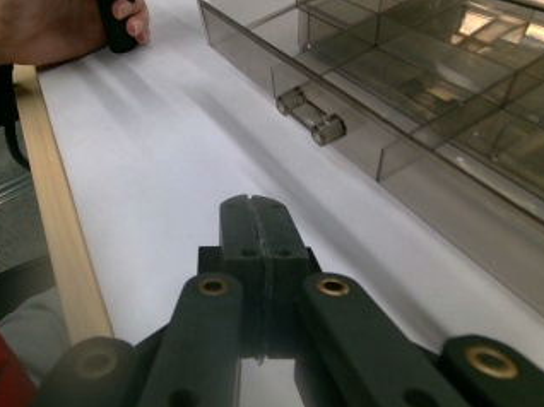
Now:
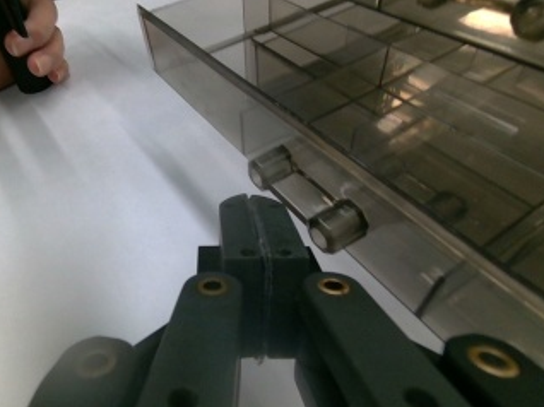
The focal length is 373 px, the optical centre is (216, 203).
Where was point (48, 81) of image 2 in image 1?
[136, 42]
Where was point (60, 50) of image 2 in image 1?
[147, 17]
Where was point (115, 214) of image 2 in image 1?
[204, 132]
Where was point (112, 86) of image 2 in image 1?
[187, 47]
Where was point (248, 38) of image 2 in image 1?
[302, 4]
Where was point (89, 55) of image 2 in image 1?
[164, 24]
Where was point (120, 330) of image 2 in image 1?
[219, 198]
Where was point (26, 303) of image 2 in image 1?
[148, 184]
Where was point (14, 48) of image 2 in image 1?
[119, 12]
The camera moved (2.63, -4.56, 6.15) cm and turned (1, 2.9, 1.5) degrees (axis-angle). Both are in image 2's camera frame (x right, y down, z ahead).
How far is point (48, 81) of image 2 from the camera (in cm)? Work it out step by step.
Match in image 1: (136, 42)
Lens distortion: small
Corrected for the turn = (136, 42) rotated by (-1, -2.9, -1.5) degrees = (113, 50)
Disparity in x = 113 − 48 = 65 px
Pixels from centre = 113 − 216 = -103 px
Depth = (focal length × move right − pixels from centre × move ahead) / disparity = (373 × 2.63 − (-103) × 6.15) / 65 = (980.99 − (-633.45)) / 65 = 1614.44 / 65 = 24.8 cm
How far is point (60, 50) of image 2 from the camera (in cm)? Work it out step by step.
Match in image 1: (147, 17)
Lens distortion: small
Corrected for the turn = (147, 17) rotated by (-1, -2.9, -1.5) degrees = (123, 25)
Disparity in x = 123 − 60 = 63 px
Pixels from centre = 123 − 216 = -93 px
Depth = (focal length × move right − pixels from centre × move ahead) / disparity = (373 × 2.63 − (-93) × 6.15) / 63 = (980.99 − (-571.95)) / 63 = 1552.94 / 63 = 24.6 cm
